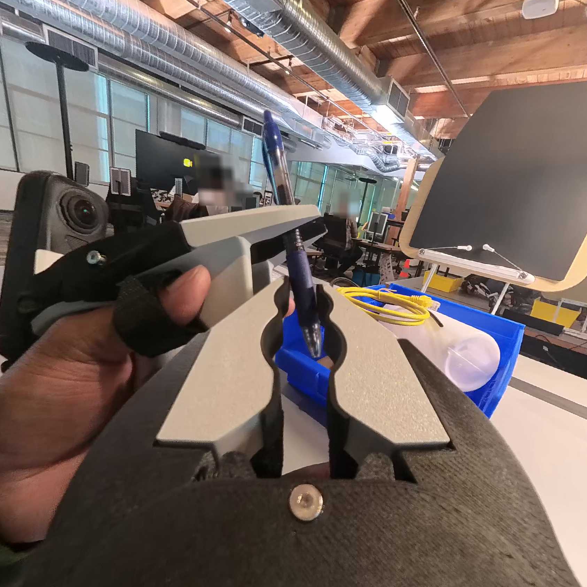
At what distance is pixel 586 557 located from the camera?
0.186 m

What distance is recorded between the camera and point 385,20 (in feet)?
10.878

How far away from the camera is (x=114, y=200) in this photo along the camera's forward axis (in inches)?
150.84

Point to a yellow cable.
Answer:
[388,302]

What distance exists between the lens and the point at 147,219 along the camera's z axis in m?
3.703

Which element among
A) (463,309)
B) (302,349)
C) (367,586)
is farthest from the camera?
(463,309)

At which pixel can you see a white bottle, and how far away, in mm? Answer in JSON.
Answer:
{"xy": [468, 358], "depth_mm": 291}

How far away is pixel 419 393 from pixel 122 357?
0.132 meters

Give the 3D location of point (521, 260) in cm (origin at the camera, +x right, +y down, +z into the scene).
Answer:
(41.7, -5.8, 49.7)

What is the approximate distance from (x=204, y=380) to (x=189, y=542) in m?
0.038

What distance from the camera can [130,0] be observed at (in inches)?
145.54

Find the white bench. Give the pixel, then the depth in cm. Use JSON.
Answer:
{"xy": [569, 463], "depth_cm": 27.6}

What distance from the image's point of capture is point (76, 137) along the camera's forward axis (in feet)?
17.278

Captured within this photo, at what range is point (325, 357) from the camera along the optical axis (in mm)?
368

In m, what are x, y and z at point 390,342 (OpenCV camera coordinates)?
(0.032, 0.017, 0.091)

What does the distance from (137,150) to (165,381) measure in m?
5.662

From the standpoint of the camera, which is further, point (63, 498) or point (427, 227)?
point (427, 227)

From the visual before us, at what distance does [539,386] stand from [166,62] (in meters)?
5.921

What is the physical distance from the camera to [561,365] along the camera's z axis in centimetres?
133.3

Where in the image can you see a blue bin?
(493, 340)

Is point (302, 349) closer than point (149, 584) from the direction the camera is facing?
No
